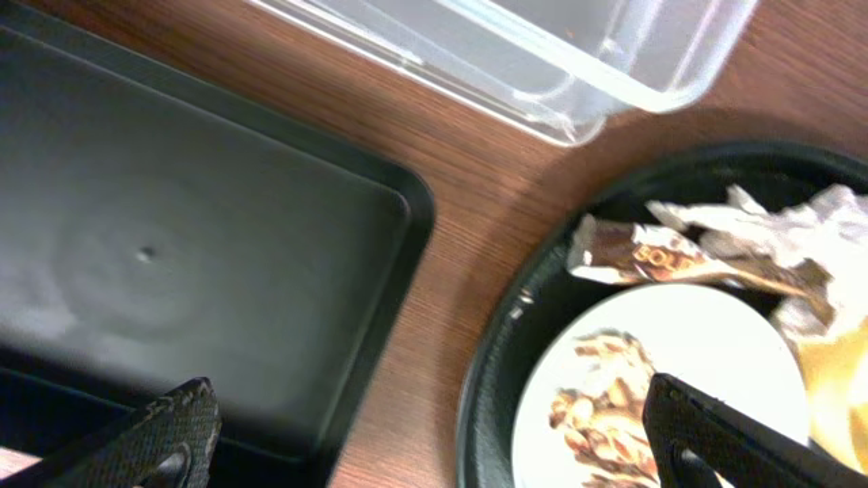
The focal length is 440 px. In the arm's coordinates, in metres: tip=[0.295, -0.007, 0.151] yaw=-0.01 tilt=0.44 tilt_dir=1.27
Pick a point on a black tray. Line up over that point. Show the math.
Black tray: at (214, 236)
Going straight down, the gripper lands at: (397, 295)
Gap right in the image ≈ -0.099 m
Gap up in the image ≈ 0.032 m
Image right, in the arm's axes = (cos(yaw), sin(yaw)) = (cos(-0.01), sin(-0.01)) = (1.000, -0.010)
Image up, in the arm's axes = (-sin(yaw), cos(yaw)) = (0.010, 1.000)
Move = gap right * image right + gap up * image up = -0.099 * (1.000, -0.010) + 0.032 * (0.010, 1.000) = (-0.099, 0.033) m
Goal = tip + move = (0.295, -0.007) + (-0.099, 0.033) = (0.196, 0.026) m
Length of the move = sqrt((-0.099)^2 + 0.033^2) = 0.104 m
Lined up already (within 0.02 m)? 0.104 >= 0.02, so no
